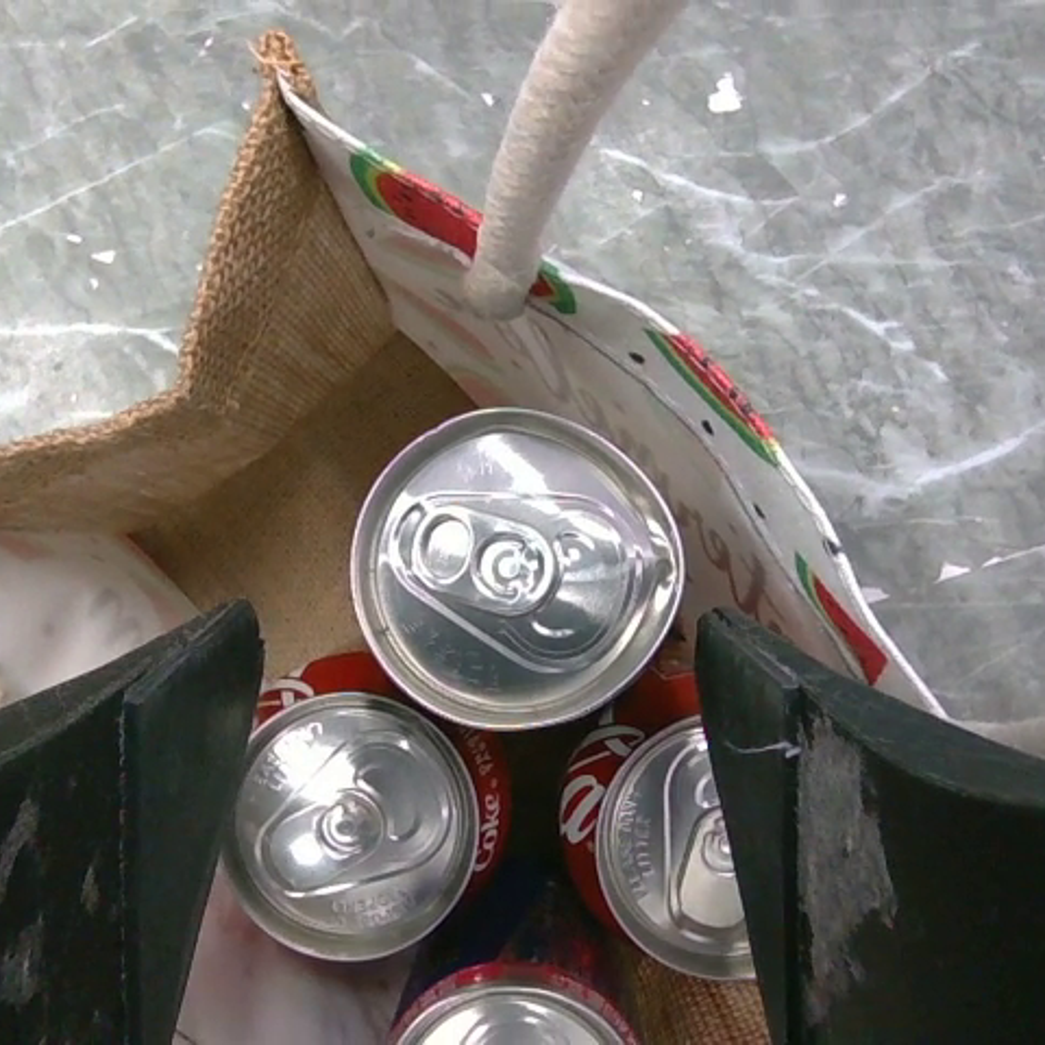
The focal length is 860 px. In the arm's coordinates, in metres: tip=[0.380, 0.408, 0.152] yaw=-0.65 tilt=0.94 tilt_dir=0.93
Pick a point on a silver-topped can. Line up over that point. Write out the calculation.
Silver-topped can: pixel (517, 567)
Going straight down, the gripper lands at: (492, 613)
Error right in the image ≈ 0.005 m
Error up in the image ≈ 0.007 m
Image right, in the arm's axes = (cos(yaw), sin(yaw)) = (cos(-0.65), sin(-0.65)) = (0.796, -0.605)
Image up, in the arm's axes = (-sin(yaw), cos(yaw)) = (0.605, 0.796)
Move = error right × image right + error up × image up = 0.005 × (0.796, -0.605) + 0.007 × (0.605, 0.796) = (0.008, 0.003) m
Target = tip + move = (0.380, 0.408) + (0.008, 0.003) = (0.388, 0.411) m
Length of the move = √(0.008² + 0.003²) = 0.009 m
Already lined up (within 0.02 m)? 0.009 < 0.02, so yes
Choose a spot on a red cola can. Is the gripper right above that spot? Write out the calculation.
Red cola can: pixel (517, 969)
Going straight down, the gripper lands at: (492, 613)
Error right in the image ≈ 0.004 m
Error up in the image ≈ -0.066 m
Image right, in the arm's axes = (cos(yaw), sin(yaw)) = (cos(-0.65), sin(-0.65)) = (0.796, -0.605)
Image up, in the arm's axes = (-sin(yaw), cos(yaw)) = (0.605, 0.796)
Move = error right × image right + error up × image up = 0.004 × (0.796, -0.605) + (-0.066) × (0.605, 0.796) = (-0.037, -0.055) m
Target = tip + move = (0.380, 0.408) + (-0.037, -0.055) = (0.343, 0.353) m
Length of the move = √((-0.037)² + (-0.055)²) = 0.066 m
Lined up (within 0.02 m)? 0.066 ≥ 0.02, so no
